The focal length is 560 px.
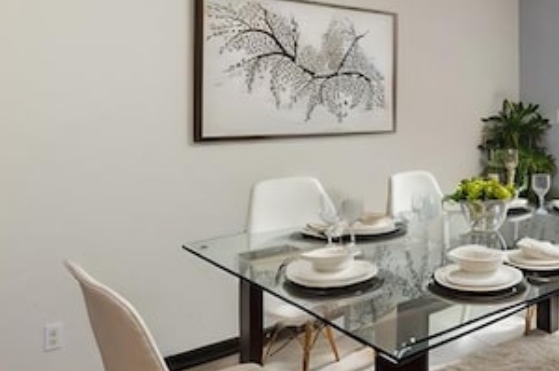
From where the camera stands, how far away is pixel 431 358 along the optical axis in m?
2.86

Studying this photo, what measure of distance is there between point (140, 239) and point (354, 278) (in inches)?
55.3

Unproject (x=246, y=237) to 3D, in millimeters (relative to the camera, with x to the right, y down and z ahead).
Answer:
(-115, 203, 2412)

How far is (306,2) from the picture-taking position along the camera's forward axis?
3.17 meters

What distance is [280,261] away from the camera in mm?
2066

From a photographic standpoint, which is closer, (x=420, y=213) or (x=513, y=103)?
(x=420, y=213)

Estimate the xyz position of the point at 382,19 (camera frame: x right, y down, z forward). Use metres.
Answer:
(0.66, -1.07, 3.48)

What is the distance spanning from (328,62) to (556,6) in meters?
2.14

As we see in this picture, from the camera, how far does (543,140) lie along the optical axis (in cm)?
424

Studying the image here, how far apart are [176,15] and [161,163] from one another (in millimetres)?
713

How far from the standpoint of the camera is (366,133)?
351 centimetres

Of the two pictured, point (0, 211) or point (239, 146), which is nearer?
point (0, 211)

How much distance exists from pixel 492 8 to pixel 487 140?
1075 millimetres

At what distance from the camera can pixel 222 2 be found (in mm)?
2899

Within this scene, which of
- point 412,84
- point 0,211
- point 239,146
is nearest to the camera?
point 0,211

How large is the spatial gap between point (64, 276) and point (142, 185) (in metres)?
0.48

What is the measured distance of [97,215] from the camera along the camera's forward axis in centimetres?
274

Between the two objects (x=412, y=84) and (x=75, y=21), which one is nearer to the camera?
(x=75, y=21)

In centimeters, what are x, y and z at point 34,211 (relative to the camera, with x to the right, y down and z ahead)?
(-97, 9, 260)

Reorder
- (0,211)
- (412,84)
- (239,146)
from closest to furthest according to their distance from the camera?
(0,211) < (239,146) < (412,84)

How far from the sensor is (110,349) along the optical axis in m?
1.36

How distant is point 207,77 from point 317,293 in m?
1.54

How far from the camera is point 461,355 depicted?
288cm
